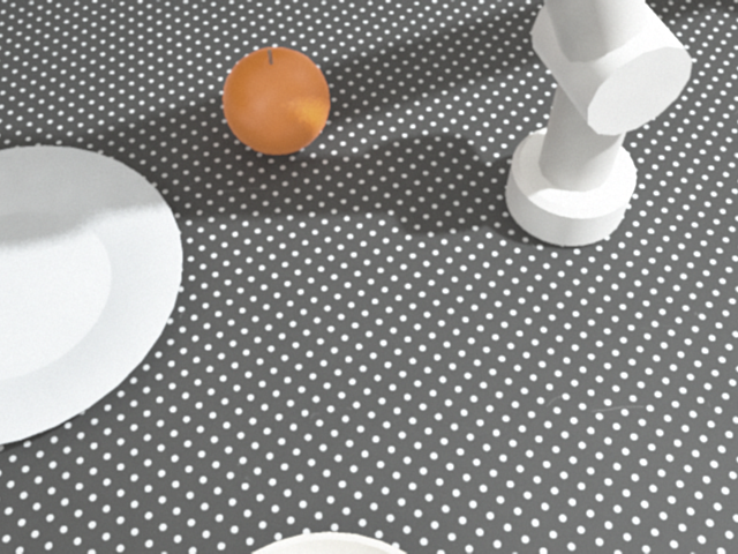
How much is the distance from pixel (40,262) to the plate @ (13,294), in meters?
Answer:
0.025 m
From this vantage point, how far off is the plate @ (13,294)?
A. 0.214 m B. 1.024 m C. 2.238 m D. 0.469 m
Answer:
D
I'd like to know the distance between pixel (724,281) and pixel (55,186).
A. 0.277 m B. 0.409 m C. 0.127 m D. 0.187 m
Answer:
B
Is pixel (660,37) out past 0.3 m from the camera?
A. Yes B. No
Answer:
A
Camera-to-pixel (148,189) range?
A. 1.818 m B. 1.179 m C. 0.496 m D. 0.765 m
Answer:
C
Quick one: pixel (310,43) nearer the lens than pixel (724,281)?
A. Yes B. No
Answer:
B
